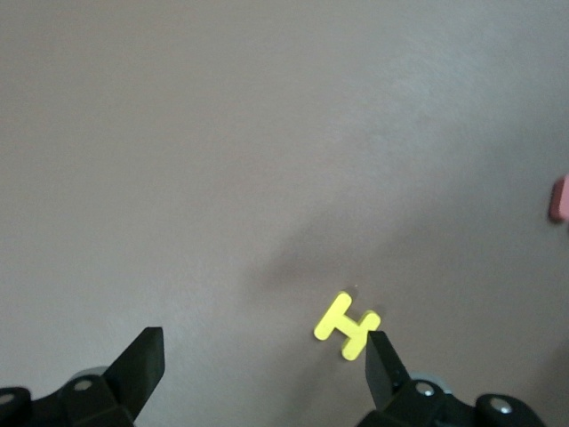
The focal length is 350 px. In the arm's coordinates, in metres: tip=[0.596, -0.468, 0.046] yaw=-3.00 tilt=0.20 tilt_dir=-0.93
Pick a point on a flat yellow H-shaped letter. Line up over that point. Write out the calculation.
Flat yellow H-shaped letter: at (347, 326)
Spot straight below the gripper: (279, 323)
Offset right in the image ≈ 0.041 m
Offset up in the image ≈ 0.000 m
Image right, in the arm's axes = (cos(yaw), sin(yaw)) = (cos(-3.00), sin(-3.00)) = (-0.990, -0.141)
Image up, in the arm's axes = (-sin(yaw), cos(yaw)) = (0.141, -0.990)
Move = offset right × image right + offset up × image up = 0.041 × (-0.990, -0.141) + 0.000 × (0.141, -0.990) = (-0.041, -0.006) m
Goal = tip + move = (0.596, -0.468) + (-0.041, -0.006) = (0.555, -0.474) m
Length of the move = √((-0.041)² + (-0.006)²) = 0.041 m
Lined up before moving (within 0.02 m)? 0.041 ≥ 0.02, so no
